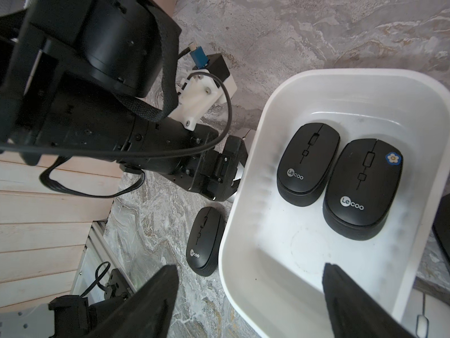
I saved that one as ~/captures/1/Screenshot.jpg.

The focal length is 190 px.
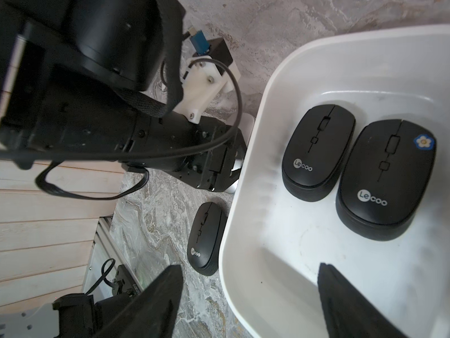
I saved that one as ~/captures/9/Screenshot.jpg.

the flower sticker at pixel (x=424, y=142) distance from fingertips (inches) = 6.2
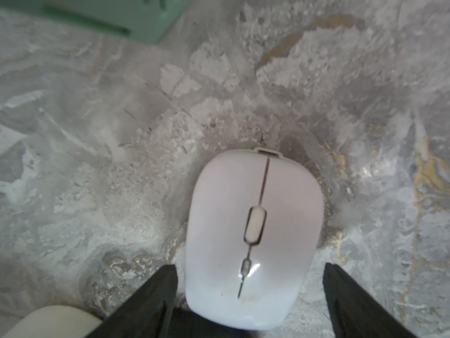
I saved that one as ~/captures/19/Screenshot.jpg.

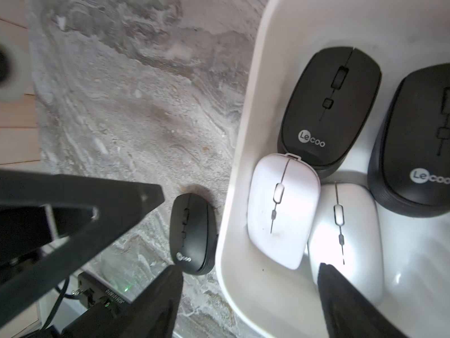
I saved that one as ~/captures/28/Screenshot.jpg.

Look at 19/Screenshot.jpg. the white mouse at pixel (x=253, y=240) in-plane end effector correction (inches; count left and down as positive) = +0.0, -1.1
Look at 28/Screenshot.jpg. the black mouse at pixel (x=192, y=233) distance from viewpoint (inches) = 8.5
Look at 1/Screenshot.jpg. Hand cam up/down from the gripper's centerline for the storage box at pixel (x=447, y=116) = up
